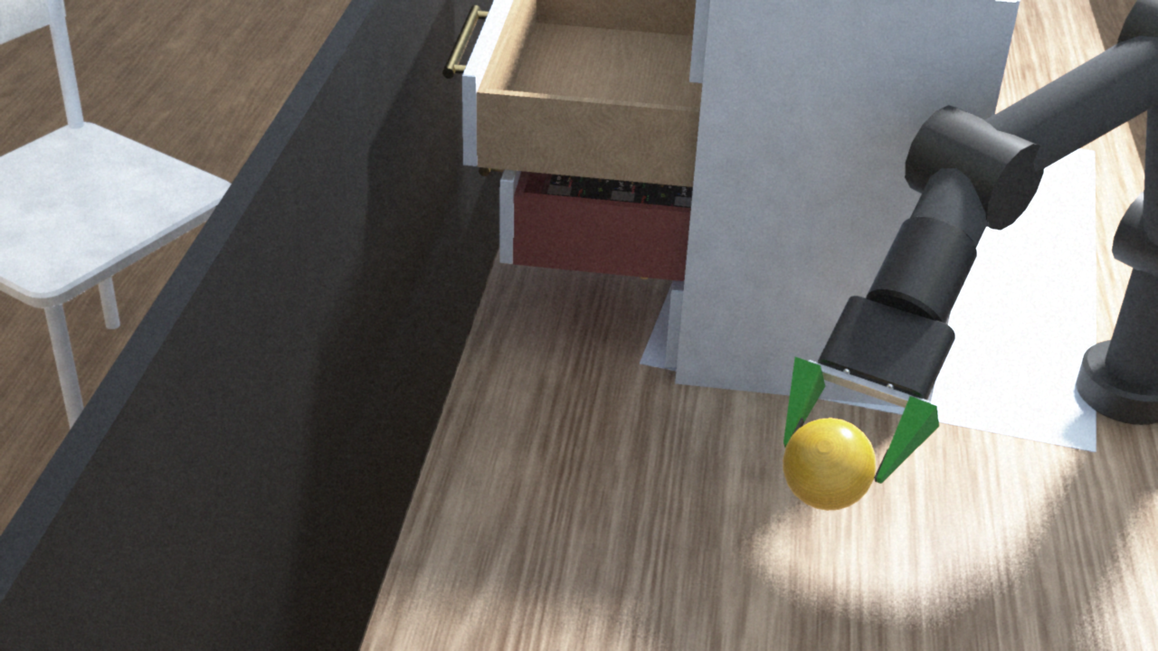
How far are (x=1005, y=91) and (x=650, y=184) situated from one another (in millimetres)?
689

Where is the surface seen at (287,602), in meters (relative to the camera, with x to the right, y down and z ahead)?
(-0.233, 0.221, 1.196)

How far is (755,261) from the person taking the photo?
4.390 feet

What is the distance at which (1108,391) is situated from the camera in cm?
139.3

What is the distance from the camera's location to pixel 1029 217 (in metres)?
1.698

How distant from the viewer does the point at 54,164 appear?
8.769 feet

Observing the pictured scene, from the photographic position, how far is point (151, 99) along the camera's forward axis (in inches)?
151.58

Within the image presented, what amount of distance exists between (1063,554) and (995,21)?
447 millimetres

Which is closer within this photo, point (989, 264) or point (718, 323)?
point (718, 323)

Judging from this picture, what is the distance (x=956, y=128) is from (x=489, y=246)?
3.070 ft

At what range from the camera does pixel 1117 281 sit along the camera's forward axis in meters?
1.600

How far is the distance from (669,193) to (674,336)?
0.508ft

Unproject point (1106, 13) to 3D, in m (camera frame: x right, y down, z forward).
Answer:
(1.582, -0.937, 4.494)

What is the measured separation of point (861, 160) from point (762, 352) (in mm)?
220

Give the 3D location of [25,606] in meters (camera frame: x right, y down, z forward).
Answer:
(-0.269, 0.136, 0.728)

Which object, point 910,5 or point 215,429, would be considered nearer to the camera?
point 215,429

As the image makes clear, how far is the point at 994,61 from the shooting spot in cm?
120.0

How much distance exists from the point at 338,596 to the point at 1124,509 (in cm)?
70.2

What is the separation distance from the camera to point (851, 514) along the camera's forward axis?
1.291m

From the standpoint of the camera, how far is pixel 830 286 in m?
1.343

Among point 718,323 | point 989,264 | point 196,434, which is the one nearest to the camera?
point 196,434

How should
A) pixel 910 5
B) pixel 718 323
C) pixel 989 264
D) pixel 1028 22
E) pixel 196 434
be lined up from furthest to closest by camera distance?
pixel 1028 22
pixel 989 264
pixel 718 323
pixel 910 5
pixel 196 434
